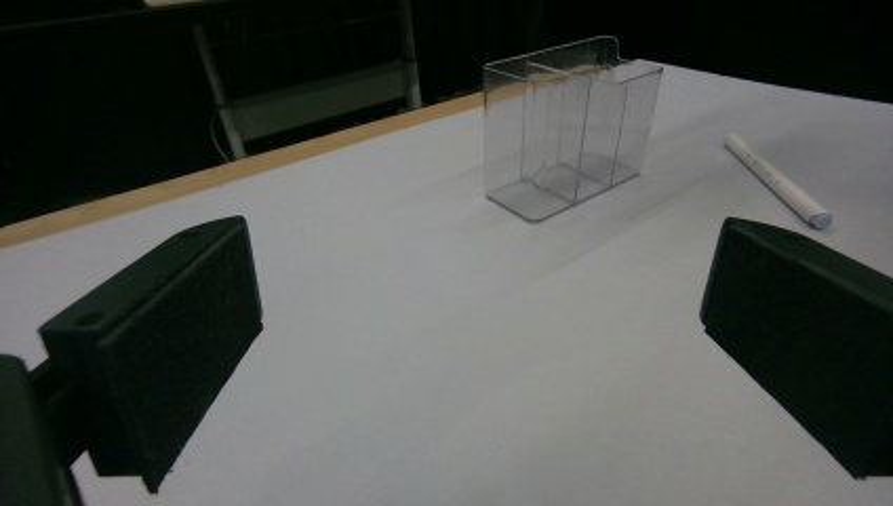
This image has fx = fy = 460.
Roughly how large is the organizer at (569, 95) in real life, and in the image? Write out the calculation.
Real size ≈ 13.0 cm
Opposite edges: (572, 43), (575, 203)
Size in pixels = √((575 − 572)² + (203 − 43)²) = 160 px
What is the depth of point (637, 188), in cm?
37.5
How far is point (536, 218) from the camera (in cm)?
34.4
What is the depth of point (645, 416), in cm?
20.6
